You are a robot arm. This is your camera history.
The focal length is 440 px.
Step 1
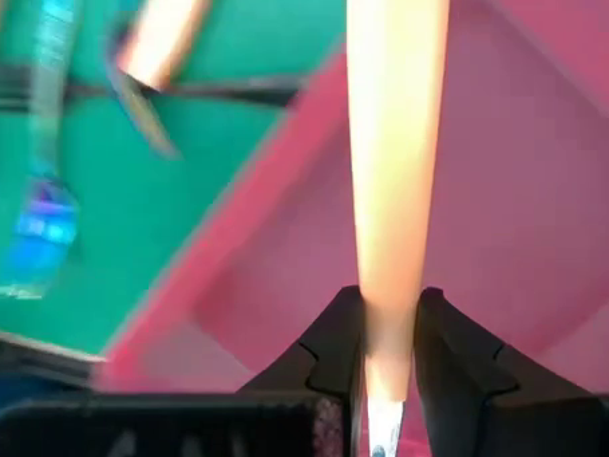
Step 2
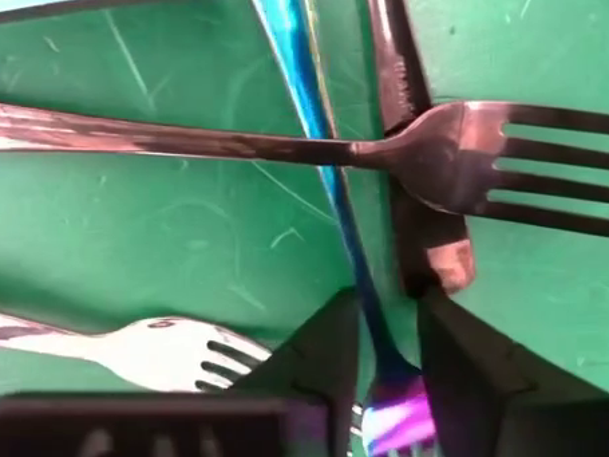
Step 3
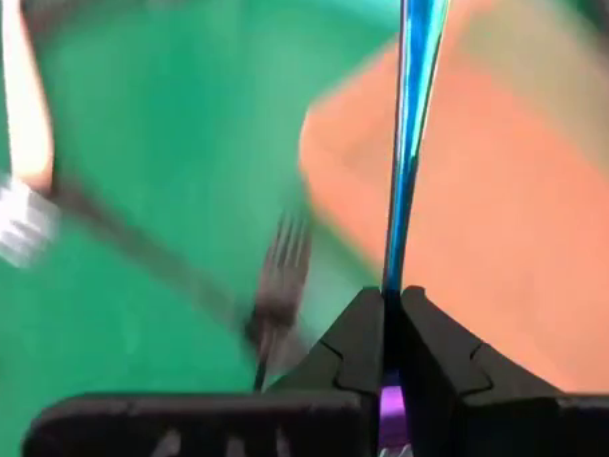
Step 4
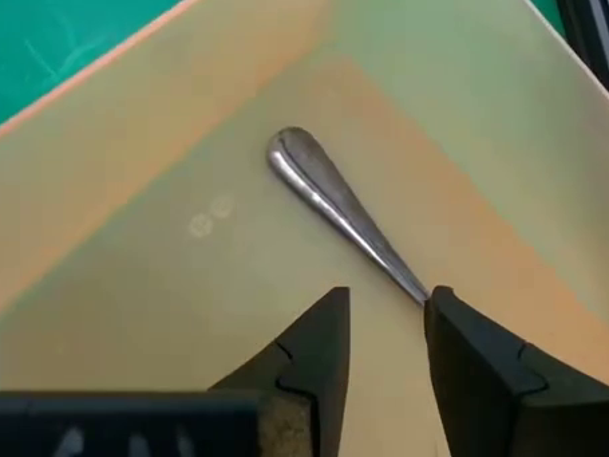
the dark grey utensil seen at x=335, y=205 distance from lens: 18 cm.
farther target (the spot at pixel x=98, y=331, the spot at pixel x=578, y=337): The spot at pixel x=578, y=337.
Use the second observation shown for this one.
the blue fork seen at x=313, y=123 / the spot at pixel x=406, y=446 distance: 8 cm.
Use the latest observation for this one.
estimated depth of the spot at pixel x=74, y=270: 15 cm.
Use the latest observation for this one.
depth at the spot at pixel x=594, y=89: 13 cm.
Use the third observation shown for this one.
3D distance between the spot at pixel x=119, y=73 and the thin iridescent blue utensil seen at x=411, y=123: 29 cm.
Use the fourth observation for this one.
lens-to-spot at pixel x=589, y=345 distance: 20 cm.
